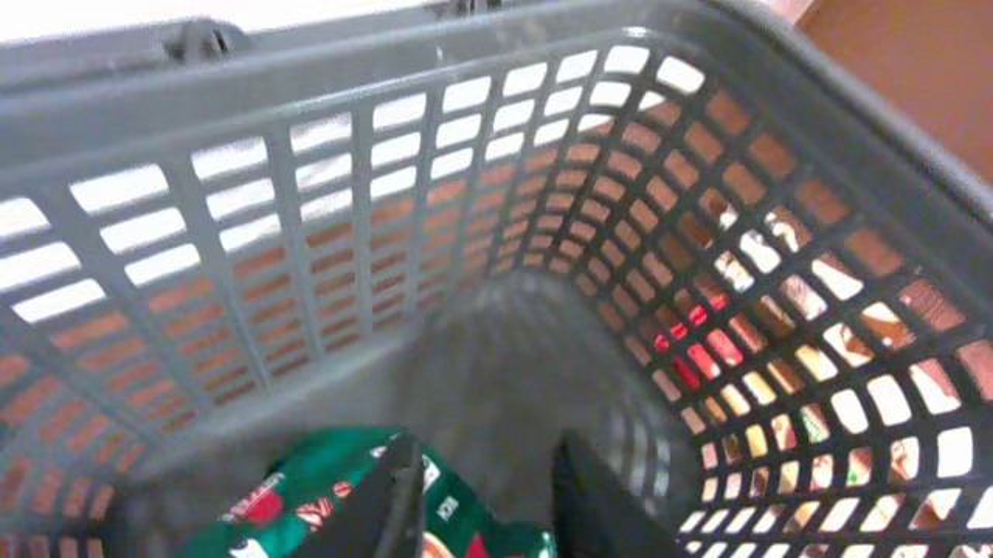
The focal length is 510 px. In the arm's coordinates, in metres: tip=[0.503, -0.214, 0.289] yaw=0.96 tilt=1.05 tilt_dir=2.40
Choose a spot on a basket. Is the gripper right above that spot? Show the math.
Basket: pixel (501, 227)
Where the gripper would land: below the picture
Offset right in the picture: about 0.046 m
Offset up in the picture: about 0.210 m
Picture right, in the arm's axes = (cos(yaw), sin(yaw)) = (cos(0.96), sin(0.96)) = (0.574, 0.819)
Picture up, in the arm's axes = (-sin(yaw), cos(yaw)) = (-0.819, 0.574)
Move = offset right * picture right + offset up * picture up = 0.046 * (0.574, 0.819) + 0.210 * (-0.819, 0.574) = (-0.146, 0.158) m
Goal = tip + move = (0.503, -0.214) + (-0.146, 0.158) = (0.357, -0.056) m
Distance to move = sqrt((-0.146)^2 + 0.158^2) = 0.215 m
Lined up (within 0.02 m)? 0.215 >= 0.02, so no
